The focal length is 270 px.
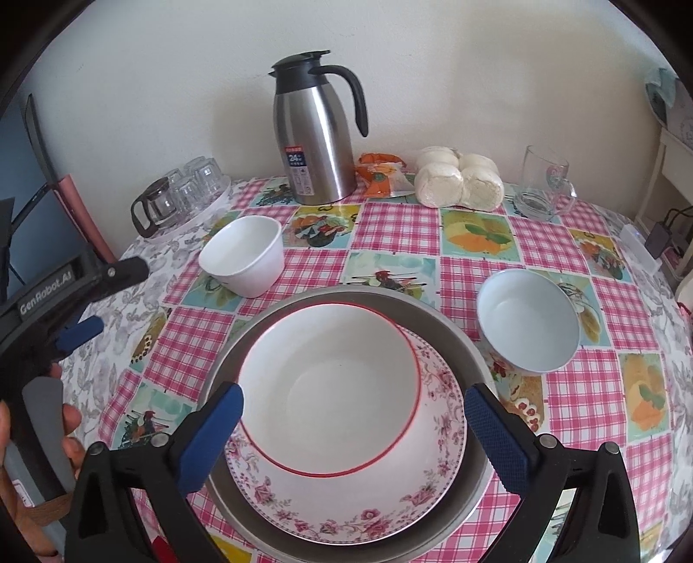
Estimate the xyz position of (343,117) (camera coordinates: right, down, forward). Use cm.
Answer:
(-1.3, -31.3, 36.3)

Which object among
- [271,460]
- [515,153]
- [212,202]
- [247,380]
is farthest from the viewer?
[212,202]

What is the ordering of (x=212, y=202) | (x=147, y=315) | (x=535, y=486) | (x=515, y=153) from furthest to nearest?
(x=212, y=202) > (x=515, y=153) > (x=147, y=315) > (x=535, y=486)

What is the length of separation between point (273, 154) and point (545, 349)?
653mm

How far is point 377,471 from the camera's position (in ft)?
0.549

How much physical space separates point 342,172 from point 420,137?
0.650 ft

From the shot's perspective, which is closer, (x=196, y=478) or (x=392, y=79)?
(x=196, y=478)

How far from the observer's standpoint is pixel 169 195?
48.9 cm

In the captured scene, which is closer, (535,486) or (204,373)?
(535,486)

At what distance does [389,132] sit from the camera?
46.6cm

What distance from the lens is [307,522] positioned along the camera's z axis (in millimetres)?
136

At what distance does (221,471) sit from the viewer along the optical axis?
15.2 centimetres

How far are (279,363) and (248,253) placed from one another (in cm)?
24.6

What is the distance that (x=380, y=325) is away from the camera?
0.178 meters

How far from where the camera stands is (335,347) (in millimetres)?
210

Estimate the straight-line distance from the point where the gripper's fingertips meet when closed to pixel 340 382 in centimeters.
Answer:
8.6

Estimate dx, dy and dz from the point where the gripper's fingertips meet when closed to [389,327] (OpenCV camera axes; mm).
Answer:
(24, -22, 43)

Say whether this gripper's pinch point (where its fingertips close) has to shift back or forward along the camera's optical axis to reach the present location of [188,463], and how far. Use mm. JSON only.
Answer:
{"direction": "back", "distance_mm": 69}

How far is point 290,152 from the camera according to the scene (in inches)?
14.91

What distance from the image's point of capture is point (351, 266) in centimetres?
34.3

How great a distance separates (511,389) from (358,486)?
16.9 cm

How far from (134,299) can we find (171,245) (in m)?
0.147

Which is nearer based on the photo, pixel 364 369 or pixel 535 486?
pixel 535 486

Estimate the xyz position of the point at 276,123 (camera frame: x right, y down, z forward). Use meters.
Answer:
(-0.122, -0.300, 0.351)

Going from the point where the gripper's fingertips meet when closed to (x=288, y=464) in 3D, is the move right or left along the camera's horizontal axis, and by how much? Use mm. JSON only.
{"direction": "left", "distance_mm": 36}

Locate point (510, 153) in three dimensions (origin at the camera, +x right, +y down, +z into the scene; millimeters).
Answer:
(336, -322, 420)

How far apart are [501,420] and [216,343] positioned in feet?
1.028
